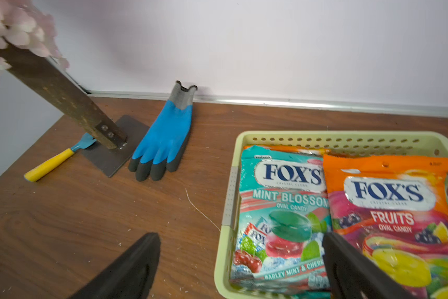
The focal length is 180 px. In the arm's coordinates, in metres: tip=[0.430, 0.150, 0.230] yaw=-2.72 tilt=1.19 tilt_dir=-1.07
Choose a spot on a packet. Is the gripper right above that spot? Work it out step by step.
Packet: at (283, 222)
Spot straight below the gripper: (256, 277)
Error right in the image ≈ 0.039 m
Error up in the image ≈ 0.050 m
Image right, in the arm's axes = (cos(yaw), sin(yaw)) = (cos(-2.72), sin(-2.72)) = (-0.912, -0.409)
Image up, in the arm's axes = (-sin(yaw), cos(yaw)) = (0.409, -0.912)
Move = error right * image right + error up * image up = 0.039 * (-0.912, -0.409) + 0.050 * (0.409, -0.912) = (-0.015, -0.062) m
Goal = tip + move = (0.430, 0.150) + (-0.015, -0.062) = (0.415, 0.088) m
Distance to move = sqrt((-0.015)^2 + (-0.062)^2) = 0.064 m
Lined up (within 0.02 m)? 0.064 >= 0.02, so no
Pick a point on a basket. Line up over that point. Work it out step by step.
Basket: at (359, 143)
Spot straight below the gripper: (256, 277)
Error right in the image ≈ 0.178 m
Error up in the image ≈ 0.165 m
Image right, in the arm's axes = (cos(yaw), sin(yaw)) = (cos(-2.72), sin(-2.72)) = (-0.912, -0.409)
Image up, in the arm's axes = (-sin(yaw), cos(yaw)) = (0.409, -0.912)
Move = error right * image right + error up * image up = 0.178 * (-0.912, -0.409) + 0.165 * (0.409, -0.912) = (-0.095, -0.223) m
Goal = tip + move = (0.430, 0.150) + (-0.095, -0.223) = (0.335, -0.073) m
Distance to move = sqrt((-0.095)^2 + (-0.223)^2) = 0.242 m
Lined up to begin with (within 0.02 m)? 0.242 >= 0.02, so no
